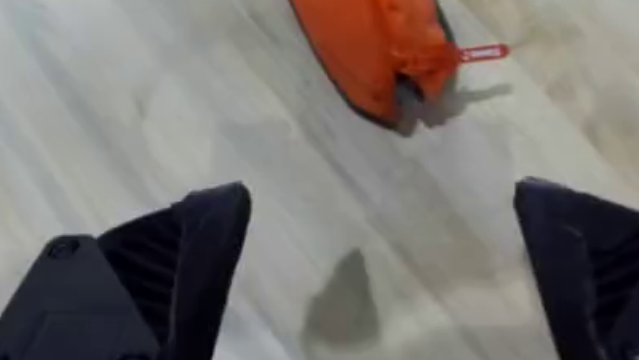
Input: Estimate the real-world distance between pixel (x=548, y=71) and pixel (x=307, y=52).
Output: 15.8 cm.
Input: Give me the depth of pixel (x=24, y=149).
Output: 41.7 cm.
Input: Pixel (x=425, y=23) to pixel (x=5, y=42), how far?
Output: 30.3 cm.
Input: How far does pixel (x=74, y=10) sit from pixel (x=24, y=149)?
Output: 10.3 cm.
Input: Does pixel (x=548, y=71) appear closer to the camera than pixel (x=5, y=42) in this picture? Answer yes or no.
Output: Yes.
Input: Find the depth of pixel (x=134, y=79).
Output: 41.1 cm.
